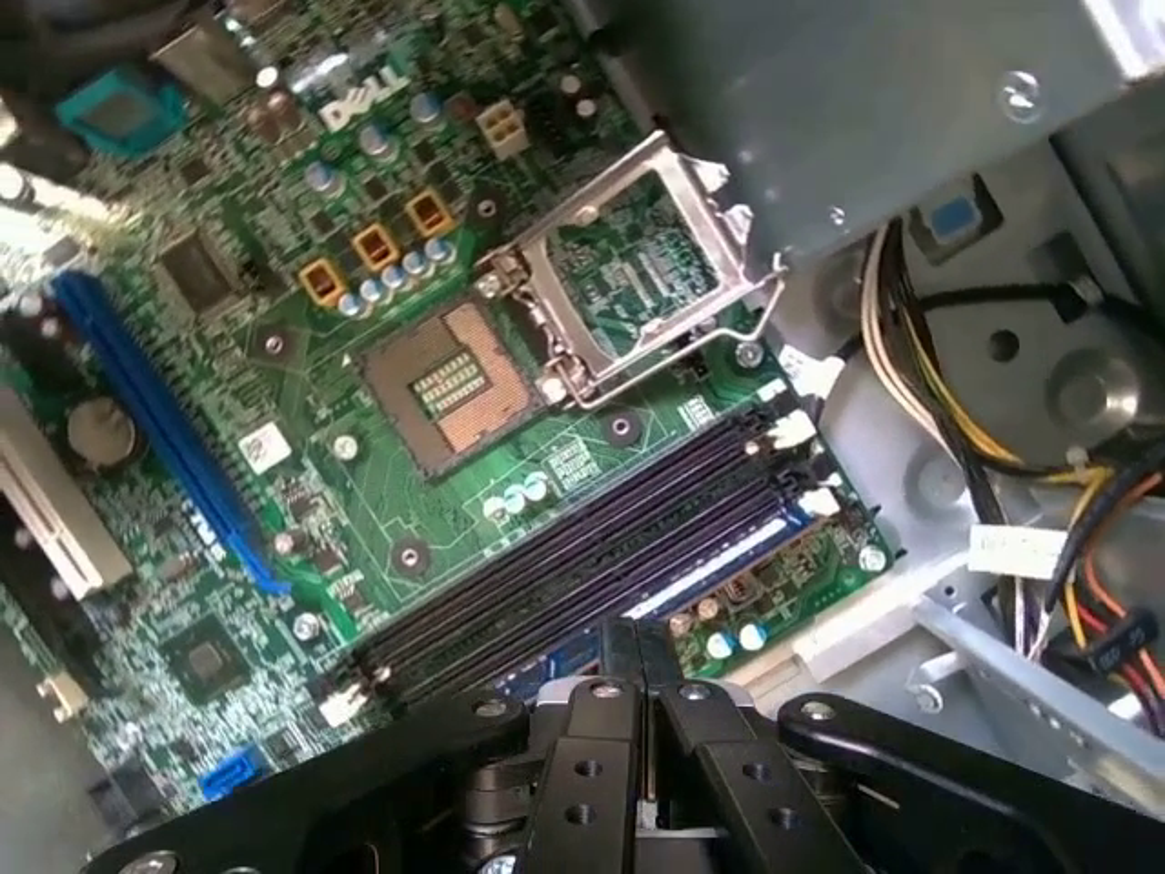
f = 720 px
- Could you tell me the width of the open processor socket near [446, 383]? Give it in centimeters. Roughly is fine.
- 4cm
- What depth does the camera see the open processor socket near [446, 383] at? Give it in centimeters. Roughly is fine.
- 21cm
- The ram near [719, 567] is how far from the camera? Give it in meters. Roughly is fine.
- 0.19m
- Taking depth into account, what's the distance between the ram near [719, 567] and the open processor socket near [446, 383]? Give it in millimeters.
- 94mm
